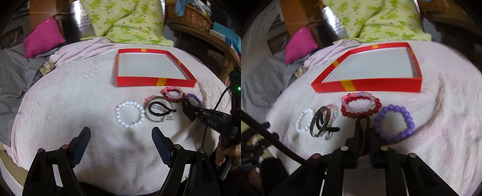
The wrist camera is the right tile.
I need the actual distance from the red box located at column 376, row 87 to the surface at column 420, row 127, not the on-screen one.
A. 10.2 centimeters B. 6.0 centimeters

A

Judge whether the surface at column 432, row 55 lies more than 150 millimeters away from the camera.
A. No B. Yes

B

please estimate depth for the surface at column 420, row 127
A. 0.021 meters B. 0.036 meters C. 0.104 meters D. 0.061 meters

C

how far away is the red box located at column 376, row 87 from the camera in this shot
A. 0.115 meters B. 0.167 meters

B

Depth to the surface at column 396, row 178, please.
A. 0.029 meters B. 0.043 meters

B

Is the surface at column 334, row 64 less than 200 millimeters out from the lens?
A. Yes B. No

B

